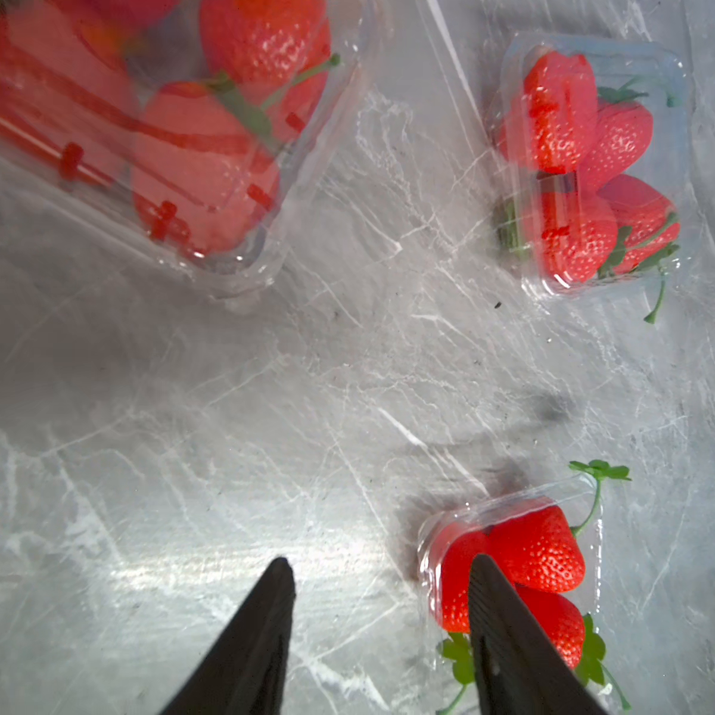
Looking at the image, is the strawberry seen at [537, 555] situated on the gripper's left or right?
right
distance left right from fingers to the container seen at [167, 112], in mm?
55 mm left
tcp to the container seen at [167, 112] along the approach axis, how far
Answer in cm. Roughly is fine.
5 cm
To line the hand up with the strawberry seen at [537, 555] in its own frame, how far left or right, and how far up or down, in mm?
72 mm right / 77 mm down
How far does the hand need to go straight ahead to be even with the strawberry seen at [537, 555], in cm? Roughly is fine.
7 cm
